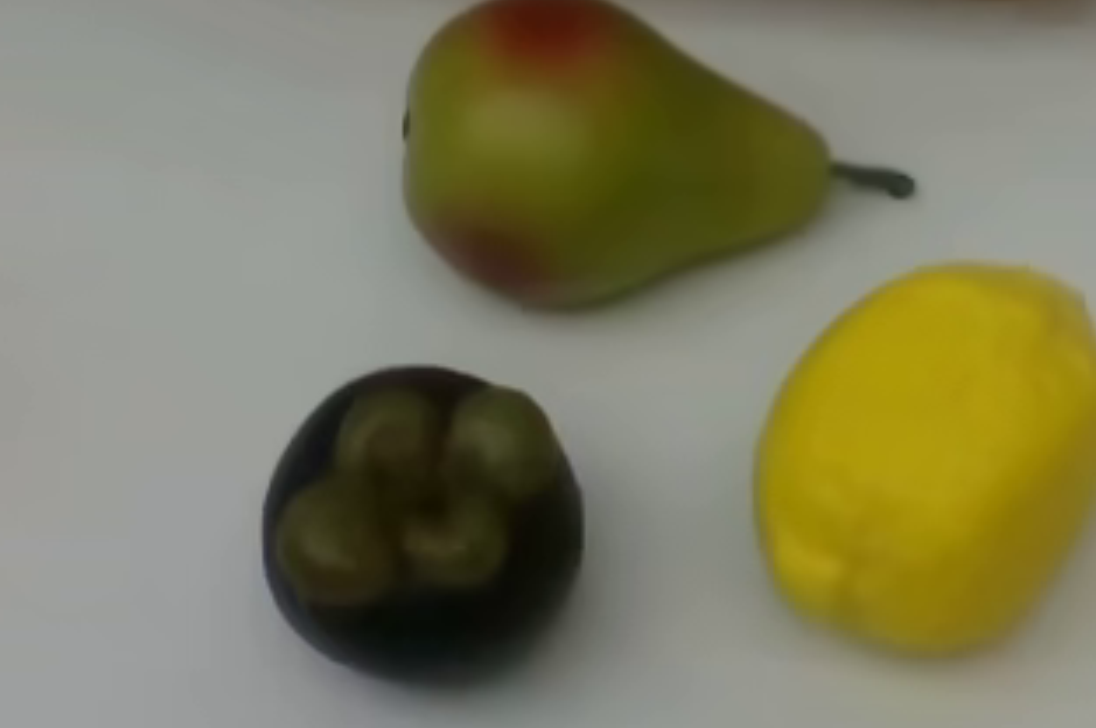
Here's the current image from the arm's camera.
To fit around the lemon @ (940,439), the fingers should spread 6.3 cm.
